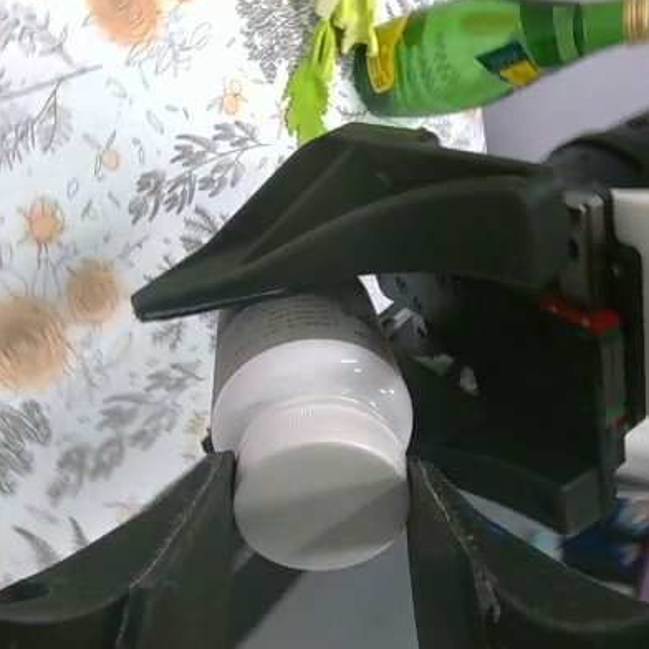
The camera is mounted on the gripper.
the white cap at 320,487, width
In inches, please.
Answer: Maybe 1.4 inches.
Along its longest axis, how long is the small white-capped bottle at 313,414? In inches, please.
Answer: Somewhere around 2.7 inches.
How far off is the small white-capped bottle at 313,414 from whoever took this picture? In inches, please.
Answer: About 5.4 inches from the camera.
